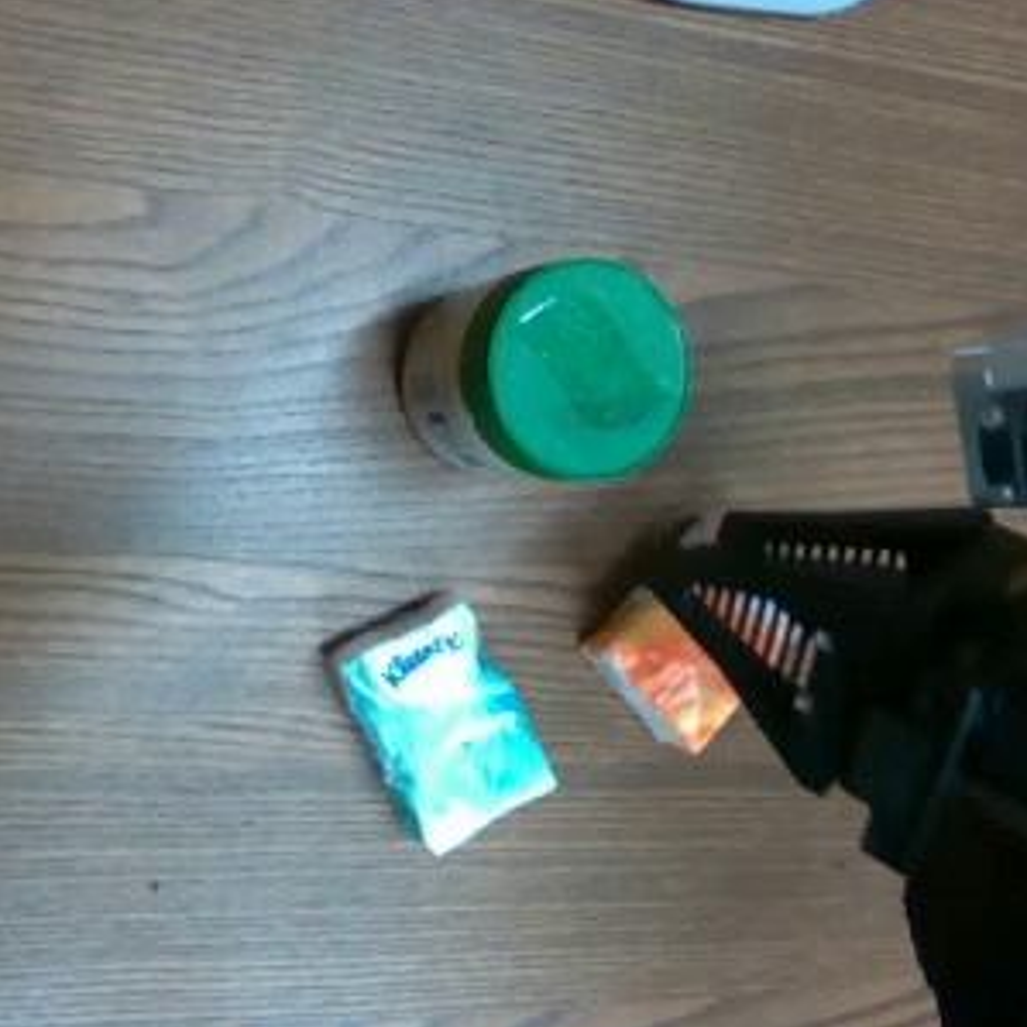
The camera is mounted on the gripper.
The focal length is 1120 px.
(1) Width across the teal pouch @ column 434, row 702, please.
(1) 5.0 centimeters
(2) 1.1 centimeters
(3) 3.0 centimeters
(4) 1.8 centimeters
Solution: 1
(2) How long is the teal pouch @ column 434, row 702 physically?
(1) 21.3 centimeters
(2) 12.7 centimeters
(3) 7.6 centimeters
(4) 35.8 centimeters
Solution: 3
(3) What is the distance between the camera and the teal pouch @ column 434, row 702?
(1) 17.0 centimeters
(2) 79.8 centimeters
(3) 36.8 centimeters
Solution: 3
